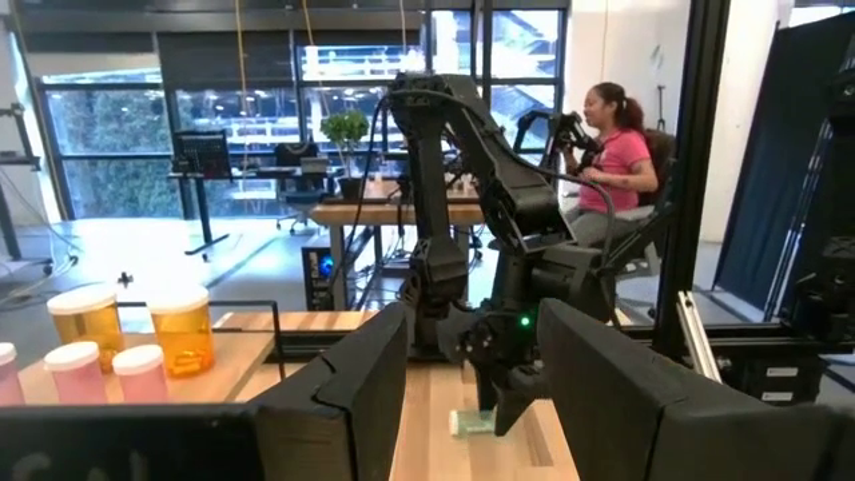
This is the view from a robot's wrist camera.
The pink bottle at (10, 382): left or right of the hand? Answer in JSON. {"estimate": "left"}
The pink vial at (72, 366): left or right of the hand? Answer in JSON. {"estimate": "left"}
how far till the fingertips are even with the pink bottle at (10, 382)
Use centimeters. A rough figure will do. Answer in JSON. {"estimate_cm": 13}
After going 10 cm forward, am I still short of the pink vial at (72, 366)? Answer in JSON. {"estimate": true}
